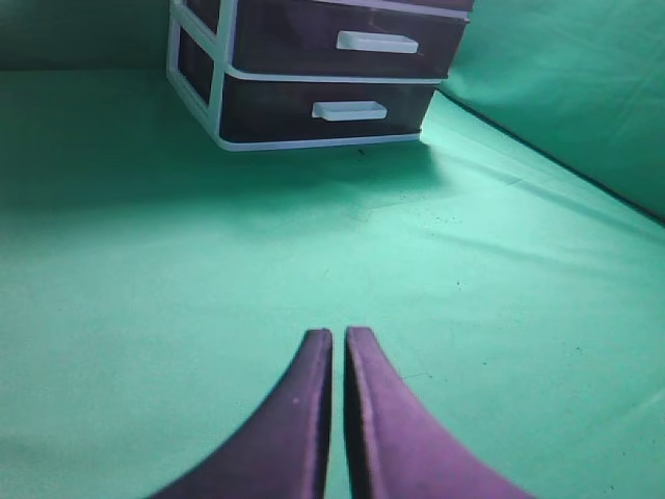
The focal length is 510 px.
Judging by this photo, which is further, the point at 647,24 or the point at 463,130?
the point at 463,130

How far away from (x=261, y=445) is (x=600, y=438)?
0.427m

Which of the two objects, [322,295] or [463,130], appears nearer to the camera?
[322,295]

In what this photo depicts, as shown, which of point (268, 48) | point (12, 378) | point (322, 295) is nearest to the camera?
point (12, 378)

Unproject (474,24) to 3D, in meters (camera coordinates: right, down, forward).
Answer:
(0.255, -0.373, 0.924)

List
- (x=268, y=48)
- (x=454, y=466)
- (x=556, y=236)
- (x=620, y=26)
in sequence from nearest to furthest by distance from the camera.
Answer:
(x=454, y=466) → (x=268, y=48) → (x=556, y=236) → (x=620, y=26)

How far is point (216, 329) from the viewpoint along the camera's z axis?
1.328 ft

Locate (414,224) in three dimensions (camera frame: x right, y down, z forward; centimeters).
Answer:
(9.6, -1.0, 60.1)

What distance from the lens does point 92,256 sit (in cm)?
43.4

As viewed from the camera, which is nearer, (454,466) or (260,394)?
(454,466)

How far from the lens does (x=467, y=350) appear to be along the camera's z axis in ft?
1.487

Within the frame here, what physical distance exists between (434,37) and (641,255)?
1.291 feet

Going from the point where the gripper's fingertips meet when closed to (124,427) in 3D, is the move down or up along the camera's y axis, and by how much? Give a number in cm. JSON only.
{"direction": "down", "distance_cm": 9.1}

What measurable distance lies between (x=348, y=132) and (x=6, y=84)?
16.88 inches

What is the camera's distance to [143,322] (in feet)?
1.288

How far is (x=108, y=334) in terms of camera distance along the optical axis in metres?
0.376

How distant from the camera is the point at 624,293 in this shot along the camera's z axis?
590 millimetres

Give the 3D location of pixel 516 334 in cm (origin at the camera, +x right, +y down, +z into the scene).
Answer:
(17.5, 9.6, 48.7)

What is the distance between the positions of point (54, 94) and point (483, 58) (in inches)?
27.24

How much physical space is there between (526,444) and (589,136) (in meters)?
0.574

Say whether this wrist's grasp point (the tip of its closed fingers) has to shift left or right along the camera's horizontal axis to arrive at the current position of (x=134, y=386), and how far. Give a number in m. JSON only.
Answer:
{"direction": "left", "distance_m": 0.136}

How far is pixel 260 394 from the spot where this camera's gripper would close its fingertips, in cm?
26.7

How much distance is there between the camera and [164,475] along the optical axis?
0.308m

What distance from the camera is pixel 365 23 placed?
61.5 cm

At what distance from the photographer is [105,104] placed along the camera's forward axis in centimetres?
64.8

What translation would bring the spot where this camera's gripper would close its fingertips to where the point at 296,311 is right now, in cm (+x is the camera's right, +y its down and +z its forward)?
(-3.3, 3.7, 32.1)

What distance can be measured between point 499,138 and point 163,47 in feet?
1.850
